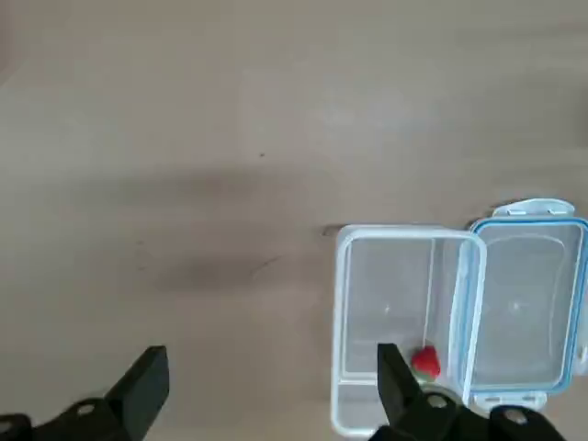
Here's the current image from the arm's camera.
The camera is 36 cm above the table.
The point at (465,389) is 2 cm above the table.
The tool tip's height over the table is 22 cm.
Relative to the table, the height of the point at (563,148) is 0 cm.
